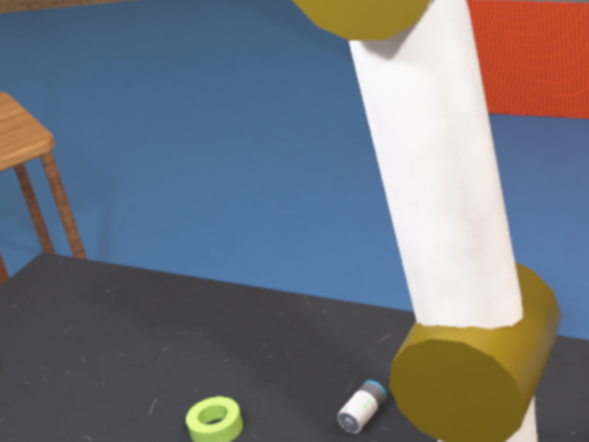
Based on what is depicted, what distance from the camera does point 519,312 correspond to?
2.412 ft

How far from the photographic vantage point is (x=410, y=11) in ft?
1.952

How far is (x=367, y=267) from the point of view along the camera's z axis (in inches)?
94.78

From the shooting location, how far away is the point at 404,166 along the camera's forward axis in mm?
670

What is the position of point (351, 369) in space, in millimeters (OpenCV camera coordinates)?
(60, 156, 1102)

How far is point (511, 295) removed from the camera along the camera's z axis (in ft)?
2.375

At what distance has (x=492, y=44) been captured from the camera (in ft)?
9.458

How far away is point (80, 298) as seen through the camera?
1.328m

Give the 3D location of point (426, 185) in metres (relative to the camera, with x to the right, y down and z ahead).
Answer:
(0.084, -0.022, 0.671)

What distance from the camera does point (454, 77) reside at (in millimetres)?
642

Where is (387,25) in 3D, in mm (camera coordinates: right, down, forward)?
(53, -112, 606)

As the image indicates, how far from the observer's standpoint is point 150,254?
2644 mm
